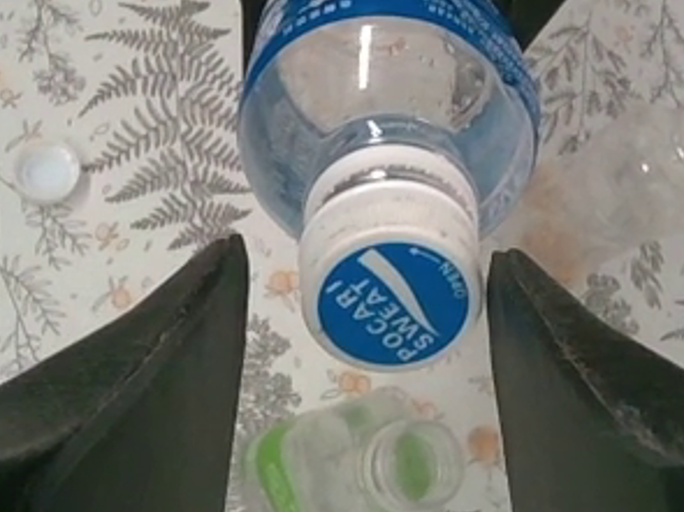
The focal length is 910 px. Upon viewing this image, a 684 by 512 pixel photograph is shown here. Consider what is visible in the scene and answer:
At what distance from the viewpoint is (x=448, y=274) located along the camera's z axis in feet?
0.475

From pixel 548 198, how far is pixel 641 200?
66 millimetres

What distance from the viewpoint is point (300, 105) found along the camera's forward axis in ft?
0.567

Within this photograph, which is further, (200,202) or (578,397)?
(200,202)

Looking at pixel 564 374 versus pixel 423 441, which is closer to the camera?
pixel 564 374

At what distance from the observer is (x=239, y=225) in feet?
1.562

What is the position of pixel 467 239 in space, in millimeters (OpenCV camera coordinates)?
(21, -3, 149)

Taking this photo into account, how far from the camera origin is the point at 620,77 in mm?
586

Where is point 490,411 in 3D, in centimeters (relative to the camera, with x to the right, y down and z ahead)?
(7.9, 8.2, 49.5)

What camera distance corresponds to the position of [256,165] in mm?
188

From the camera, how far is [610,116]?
57.5 cm

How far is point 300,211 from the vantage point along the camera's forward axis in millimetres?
182

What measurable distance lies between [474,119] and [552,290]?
0.188ft

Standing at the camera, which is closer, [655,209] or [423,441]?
[423,441]

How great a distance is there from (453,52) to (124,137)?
0.328 m

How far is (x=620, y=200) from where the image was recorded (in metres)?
0.557

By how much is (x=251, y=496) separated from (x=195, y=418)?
321 mm
